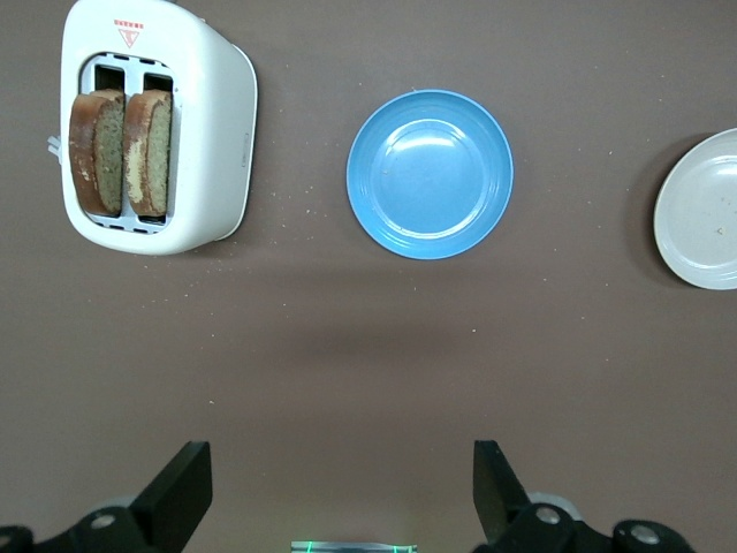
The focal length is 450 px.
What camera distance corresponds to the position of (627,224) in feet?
1.858

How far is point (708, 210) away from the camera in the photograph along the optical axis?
1.818 ft

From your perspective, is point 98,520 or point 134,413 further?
point 134,413

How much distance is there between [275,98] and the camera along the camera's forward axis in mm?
532

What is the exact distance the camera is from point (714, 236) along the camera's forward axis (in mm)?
562

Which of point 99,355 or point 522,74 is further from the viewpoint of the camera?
point 99,355

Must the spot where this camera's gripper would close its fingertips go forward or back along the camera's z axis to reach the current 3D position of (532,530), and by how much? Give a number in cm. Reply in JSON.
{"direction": "back", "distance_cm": 6.6}

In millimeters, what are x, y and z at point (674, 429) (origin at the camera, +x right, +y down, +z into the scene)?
(435, 213, 638)

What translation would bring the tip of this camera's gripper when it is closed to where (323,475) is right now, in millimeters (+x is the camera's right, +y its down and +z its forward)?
(-64, 225, 495)

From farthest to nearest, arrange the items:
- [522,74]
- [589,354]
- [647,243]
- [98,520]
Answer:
1. [589,354]
2. [647,243]
3. [522,74]
4. [98,520]

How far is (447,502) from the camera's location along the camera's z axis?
0.670 meters

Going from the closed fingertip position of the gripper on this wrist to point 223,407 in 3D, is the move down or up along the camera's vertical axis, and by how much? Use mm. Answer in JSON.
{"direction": "down", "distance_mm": 117}

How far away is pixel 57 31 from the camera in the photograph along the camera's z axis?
0.514 metres

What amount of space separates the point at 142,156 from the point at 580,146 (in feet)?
1.586

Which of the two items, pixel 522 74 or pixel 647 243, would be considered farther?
pixel 647 243

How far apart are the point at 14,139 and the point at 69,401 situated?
14.01 inches

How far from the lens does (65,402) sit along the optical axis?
2.071 feet

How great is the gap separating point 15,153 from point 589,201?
2.351 feet

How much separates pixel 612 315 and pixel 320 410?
16.58 inches

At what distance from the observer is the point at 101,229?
0.410 metres

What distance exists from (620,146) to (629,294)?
19.2 cm

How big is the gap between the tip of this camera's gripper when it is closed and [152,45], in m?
0.375

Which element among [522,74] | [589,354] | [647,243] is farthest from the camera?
[589,354]

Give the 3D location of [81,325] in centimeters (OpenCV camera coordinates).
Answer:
(-39.8, 6.0, 60.3)

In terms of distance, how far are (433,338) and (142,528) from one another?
51.8cm

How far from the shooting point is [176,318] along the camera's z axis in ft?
1.969

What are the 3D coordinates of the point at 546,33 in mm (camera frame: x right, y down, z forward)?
(202, -288, 514)
